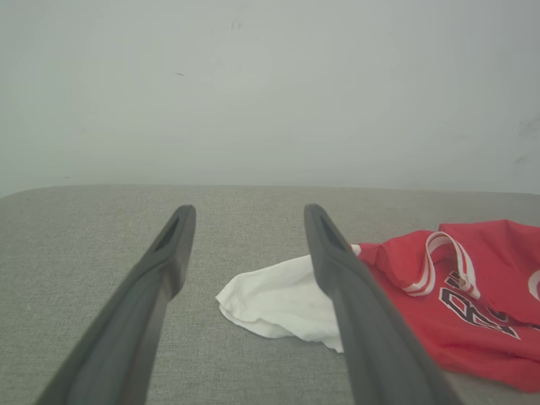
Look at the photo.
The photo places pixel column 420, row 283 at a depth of 267 millimetres.
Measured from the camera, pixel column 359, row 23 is 510 millimetres away.
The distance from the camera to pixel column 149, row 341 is 64 millimetres.
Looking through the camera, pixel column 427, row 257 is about 290 millimetres away.
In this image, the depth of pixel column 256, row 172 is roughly 636 millimetres.
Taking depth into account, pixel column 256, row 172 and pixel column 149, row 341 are 581 millimetres apart.
